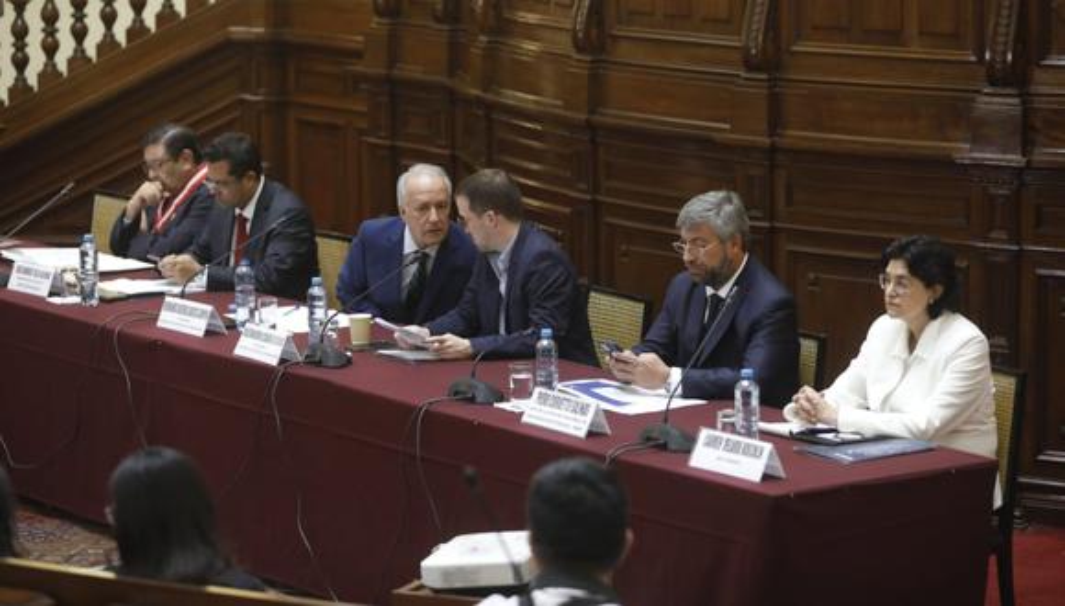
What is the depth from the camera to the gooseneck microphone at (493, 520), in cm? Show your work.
Opposite edges: (465, 465), (522, 584)
Physical span across the line of sight ≈ 22.1 cm
Span in pixels = √((522 − 465)² + (584 − 465)²) = 132 px
Focal length ≈ 4360 px
Distance = focal length × physical span ÷ span in pixels = 4360 × 22.1 ÷ 132 = 730.0 cm
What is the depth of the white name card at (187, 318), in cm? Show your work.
Opposite edges: (158, 313), (226, 329)
Physical span across the line of sight ≈ 21.6 cm
Span in pixels = √((226 − 158)² + (329 − 313)²) = 70 px
Distance = focal length × physical span ÷ span in pixels = 4360 × 21.6 ÷ 70 = 1345.4 cm
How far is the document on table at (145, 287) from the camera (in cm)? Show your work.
Opposite edges: (98, 287), (206, 285)
Physical span across the line of sight ≈ 37.0 cm
Span in pixels = √((206 − 98)² + (287 − 285)²) = 108 px
Distance = focal length × physical span ÷ span in pixels = 4360 × 37.0 ÷ 108 = 1493.7 cm
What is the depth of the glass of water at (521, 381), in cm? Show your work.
Opposite edges: (522, 361), (521, 400)
Physical span across the line of sight ≈ 10.6 cm
Span in pixels = √((522 − 521)² + (400 − 361)²) = 39 px
Distance = focal length × physical span ÷ span in pixels = 4360 × 10.6 ÷ 39 = 1185.0 cm
